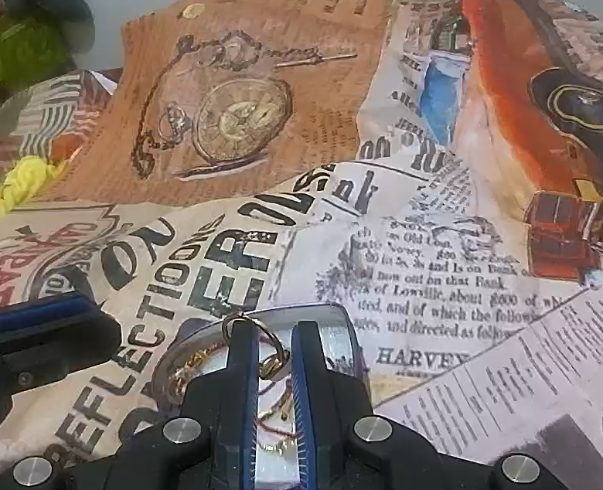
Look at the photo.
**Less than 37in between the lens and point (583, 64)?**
yes

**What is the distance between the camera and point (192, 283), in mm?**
Depth: 284mm.

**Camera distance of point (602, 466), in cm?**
Roughly 16.3cm from the viewpoint.

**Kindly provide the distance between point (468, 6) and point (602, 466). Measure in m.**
I get 0.673m.

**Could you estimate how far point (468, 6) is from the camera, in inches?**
Depth: 25.1in.

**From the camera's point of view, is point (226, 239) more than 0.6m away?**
no

